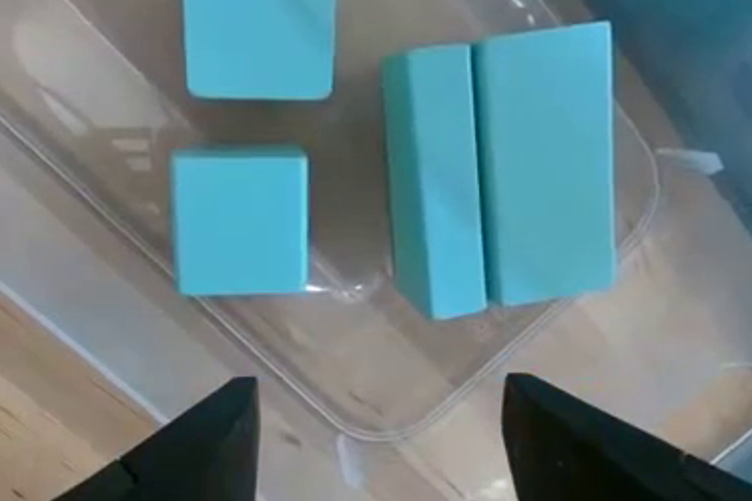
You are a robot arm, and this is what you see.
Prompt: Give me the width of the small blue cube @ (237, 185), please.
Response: 2.9 cm wide.

